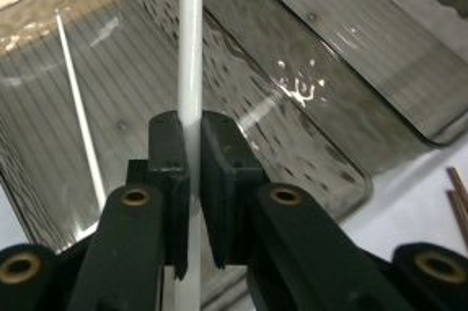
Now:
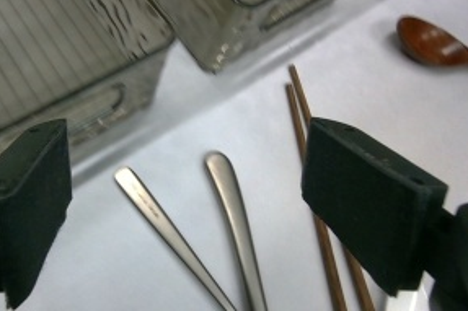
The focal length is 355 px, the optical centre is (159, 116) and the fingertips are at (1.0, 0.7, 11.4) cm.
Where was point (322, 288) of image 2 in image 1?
out of view
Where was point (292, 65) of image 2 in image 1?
[452, 168]
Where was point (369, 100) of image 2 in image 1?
out of view
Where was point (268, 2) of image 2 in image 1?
[449, 129]
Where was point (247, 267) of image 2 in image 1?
out of view
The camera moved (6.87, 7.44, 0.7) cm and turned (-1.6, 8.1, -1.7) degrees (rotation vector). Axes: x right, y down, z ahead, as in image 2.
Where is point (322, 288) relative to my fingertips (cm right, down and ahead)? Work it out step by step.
In image 1: out of view, so can't triangulate
Estimated depth ≈ 21.6 cm
Right of the camera ≈ 10.0 cm
Down from the camera ≈ 10.6 cm
From the fingertips = (right, down, depth) − fingertips = (10.0, 10.6, 21.6) − (1.0, 0.7, 11.4) = (9.0, 9.9, 10.2) cm
Between the fingers? no
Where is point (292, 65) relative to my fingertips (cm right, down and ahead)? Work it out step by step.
In image 1: (452, 168)
Lens distortion: small
Without the rotation = (452, 168) rotated by (1.6, -8.1, 1.7) degrees = (374, 161)
Shift in y = 161 − 65 = 96 px
Pixels from centre = 161 − 116 = 45 px
Depth = (focal length × move down − pixels from centre × move ahead) / shift = (355 × 7.44 − 45 × 0.7) / 96 = (2641.2 − 31.5) / 96 = 2609.7 / 96 = 27.2 cm
Right of the camera = (x − centre x) × depth / focal length = (292 − 159) × 27.2 / 355 = 10.2 cm
Down from the camera = (y − centre y) × depth / focal length = (65 − 116) × 27.2 / 355 = -3.9 cm
From the fingertips = (right, down, depth) − fingertips = (10.2, -3.9, 27.2) − (1.0, 0.7, 11.4) = (9.2, -4.6, 15.8) cm
Between the fingers? no
